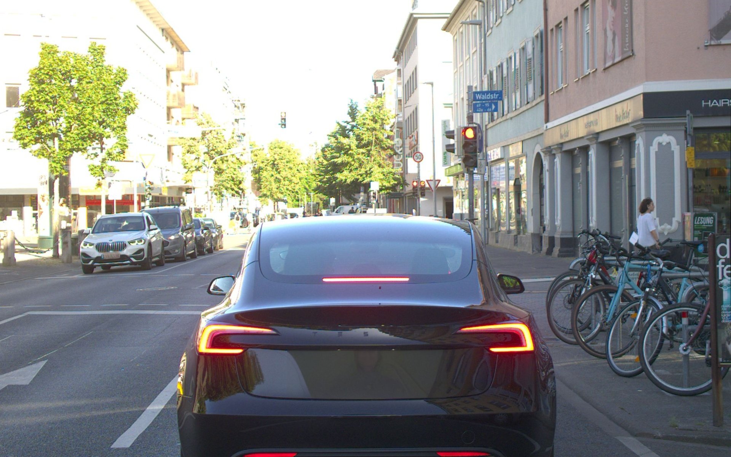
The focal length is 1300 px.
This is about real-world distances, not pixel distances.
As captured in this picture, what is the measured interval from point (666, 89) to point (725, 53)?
1.37m

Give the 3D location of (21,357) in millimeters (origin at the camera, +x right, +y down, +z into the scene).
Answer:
(-3573, 1383, 13624)

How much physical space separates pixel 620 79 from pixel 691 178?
15.5 feet

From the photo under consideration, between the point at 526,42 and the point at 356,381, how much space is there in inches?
1642

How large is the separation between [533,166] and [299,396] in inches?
1605

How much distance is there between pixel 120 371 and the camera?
12.2 meters

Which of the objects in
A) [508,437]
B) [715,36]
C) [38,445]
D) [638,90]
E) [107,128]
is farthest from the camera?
[107,128]

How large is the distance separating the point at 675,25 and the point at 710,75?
1277 mm

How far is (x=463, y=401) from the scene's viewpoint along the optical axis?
19.0 ft

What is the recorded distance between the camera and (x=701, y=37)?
88.4 ft

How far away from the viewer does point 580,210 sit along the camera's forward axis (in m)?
37.2

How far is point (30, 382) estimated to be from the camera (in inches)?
446

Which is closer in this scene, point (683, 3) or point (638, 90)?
point (683, 3)

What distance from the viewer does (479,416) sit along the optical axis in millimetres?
5660

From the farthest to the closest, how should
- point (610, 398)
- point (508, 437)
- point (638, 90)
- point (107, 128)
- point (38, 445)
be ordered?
point (107, 128) > point (638, 90) > point (610, 398) > point (38, 445) > point (508, 437)

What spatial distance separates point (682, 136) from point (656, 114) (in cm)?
69

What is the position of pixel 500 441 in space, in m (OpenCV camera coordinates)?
(0.60, 0.94, 5.68)

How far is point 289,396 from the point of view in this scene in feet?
18.7

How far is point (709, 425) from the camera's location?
8.82m

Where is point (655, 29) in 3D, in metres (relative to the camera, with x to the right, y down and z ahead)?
(6.14, -4.04, 27.36)

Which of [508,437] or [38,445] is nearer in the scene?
[508,437]

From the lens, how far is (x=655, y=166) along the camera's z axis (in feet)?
89.7

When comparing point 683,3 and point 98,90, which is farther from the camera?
point 98,90
